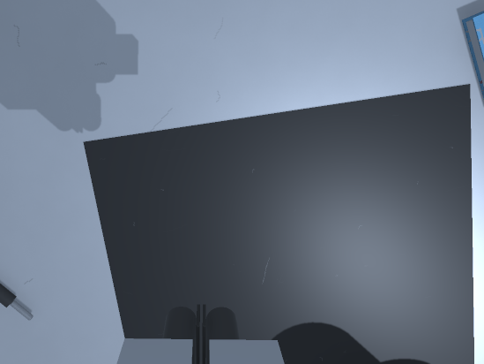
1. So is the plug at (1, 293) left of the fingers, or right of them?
I'd say left.
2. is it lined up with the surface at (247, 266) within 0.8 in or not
No
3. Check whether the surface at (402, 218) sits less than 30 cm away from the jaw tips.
Yes
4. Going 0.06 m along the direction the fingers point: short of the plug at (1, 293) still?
Yes
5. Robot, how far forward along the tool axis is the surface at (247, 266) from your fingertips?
About 12.3 cm.
